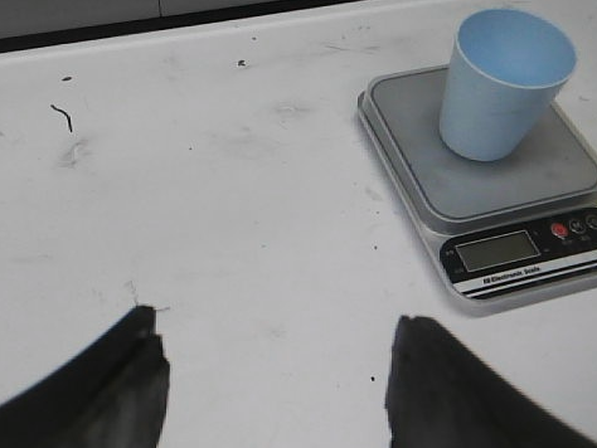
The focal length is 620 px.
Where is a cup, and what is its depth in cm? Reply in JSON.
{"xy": [511, 63], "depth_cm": 43.0}
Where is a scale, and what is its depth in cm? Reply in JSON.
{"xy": [523, 228], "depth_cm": 42.8}
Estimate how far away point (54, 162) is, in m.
0.467
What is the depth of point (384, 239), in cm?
44.2
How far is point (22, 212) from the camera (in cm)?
43.9
